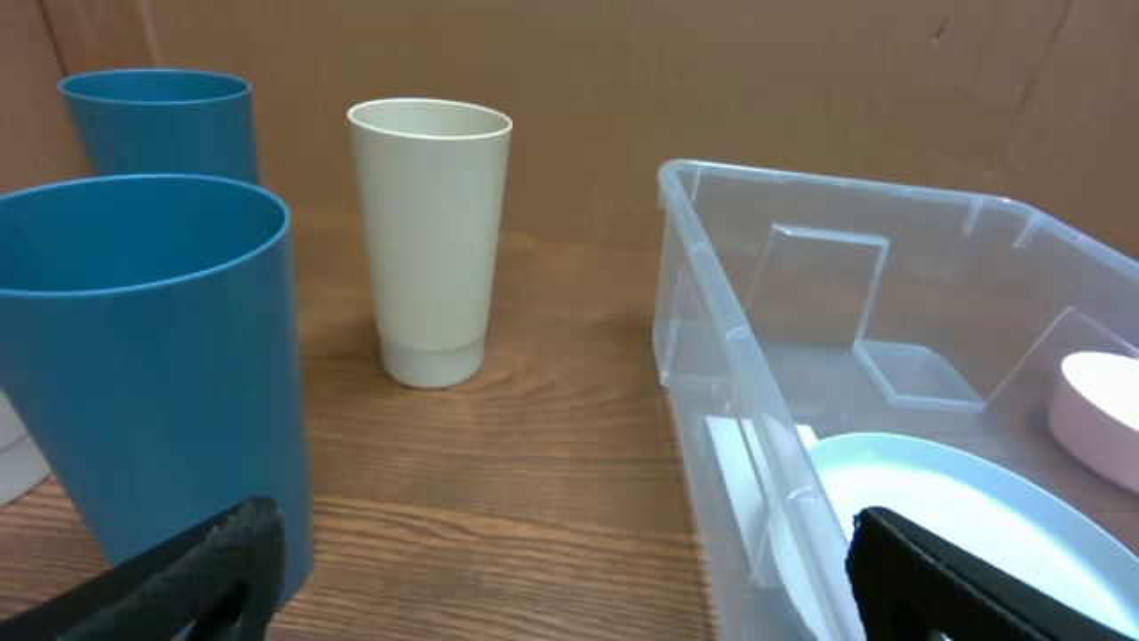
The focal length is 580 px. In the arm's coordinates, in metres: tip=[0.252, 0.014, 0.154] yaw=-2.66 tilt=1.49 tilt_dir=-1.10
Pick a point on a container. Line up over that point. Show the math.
Container: at (880, 308)
Where the gripper would land: below the picture
Gap right in the picture ≈ 0.259 m
Gap up in the picture ≈ 0.329 m
Picture right, in the arm's axes = (cos(yaw), sin(yaw)) = (cos(-2.66), sin(-2.66)) = (-0.886, -0.463)
Picture up, in the arm's axes = (-sin(yaw), cos(yaw)) = (0.463, -0.886)
Move = gap right × picture right + gap up × picture up = 0.259 × (-0.886, -0.463) + 0.329 × (0.463, -0.886) = (-0.077, -0.411) m
Target = tip + move = (0.252, 0.014) + (-0.077, -0.411) = (0.175, -0.397) m
Distance to move = √((-0.077)² + (-0.411)²) = 0.418 m
Already lined up (within 0.02 m)? 0.418 ≥ 0.02, so no
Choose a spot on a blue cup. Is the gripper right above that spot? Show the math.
Blue cup: at (164, 118)
Where the gripper would land: below the picture
Gap right in the picture ≈ -0.207 m
Gap up in the picture ≈ 0.237 m
Picture right, in the arm's axes = (cos(yaw), sin(yaw)) = (cos(-2.66), sin(-2.66)) = (-0.886, -0.463)
Picture up, in the arm's axes = (-sin(yaw), cos(yaw)) = (0.463, -0.886)
Move = gap right × picture right + gap up × picture up = -0.207 × (-0.886, -0.463) + 0.237 × (0.463, -0.886) = (0.293, -0.114) m
Target = tip + move = (0.252, 0.014) + (0.293, -0.114) = (0.545, -0.100) m
Distance to move = √(0.293² + (-0.114)²) = 0.314 m
Lined up (within 0.02 m)? 0.314 ≥ 0.02, so no
